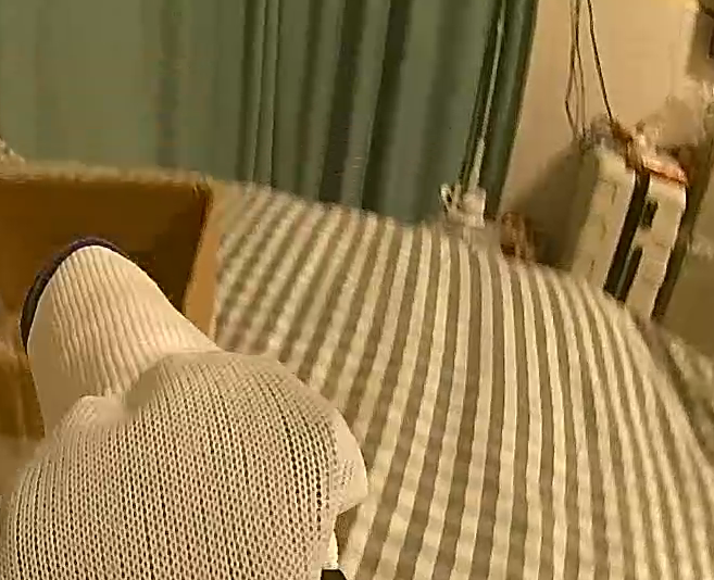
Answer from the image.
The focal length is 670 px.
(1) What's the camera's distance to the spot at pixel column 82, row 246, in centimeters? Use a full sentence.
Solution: In camera coordinates, the spot at pixel column 82, row 246 has a depth of 16.2 centimeters.
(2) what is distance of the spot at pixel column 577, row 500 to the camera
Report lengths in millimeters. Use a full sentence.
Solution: The spot at pixel column 577, row 500 sits 376 millimeters from the camera.
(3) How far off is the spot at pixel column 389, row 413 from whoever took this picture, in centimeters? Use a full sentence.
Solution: Measured from the camera, the spot at pixel column 389, row 413 is 40.8 centimeters away.
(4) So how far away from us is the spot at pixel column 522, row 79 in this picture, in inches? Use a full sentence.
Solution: Relative to the camera, the spot at pixel column 522, row 79 sits at a depth of 80.9 inches.
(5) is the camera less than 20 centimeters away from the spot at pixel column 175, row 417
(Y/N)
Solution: Y
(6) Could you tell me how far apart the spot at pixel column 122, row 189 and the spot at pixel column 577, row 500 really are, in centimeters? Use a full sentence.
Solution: The vector from the spot at pixel column 122, row 189 to the spot at pixel column 577, row 500 has a length of 33.8 centimeters.
